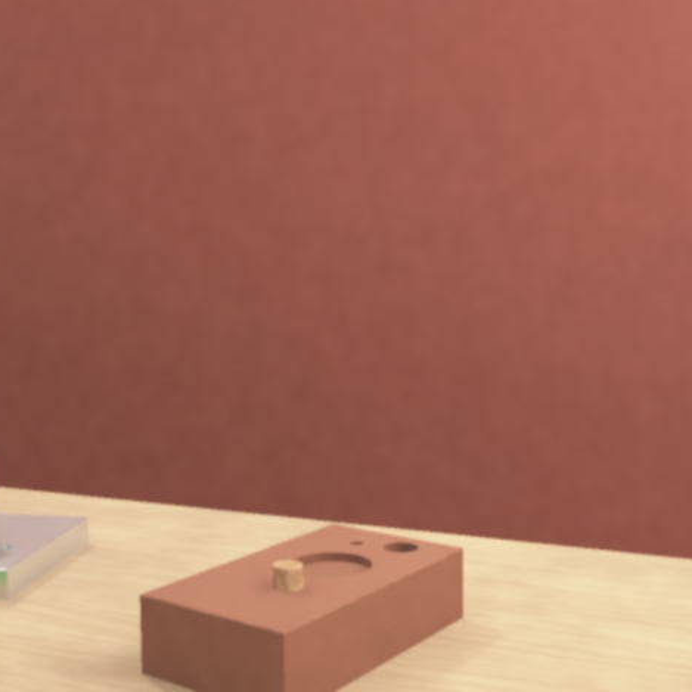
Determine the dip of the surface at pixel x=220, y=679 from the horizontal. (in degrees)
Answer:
90
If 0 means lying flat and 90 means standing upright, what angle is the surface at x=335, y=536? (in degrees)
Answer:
0
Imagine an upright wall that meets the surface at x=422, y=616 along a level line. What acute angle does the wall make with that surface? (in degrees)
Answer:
0
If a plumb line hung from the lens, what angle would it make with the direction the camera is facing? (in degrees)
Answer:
84
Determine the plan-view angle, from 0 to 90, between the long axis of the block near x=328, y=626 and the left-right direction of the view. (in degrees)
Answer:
54
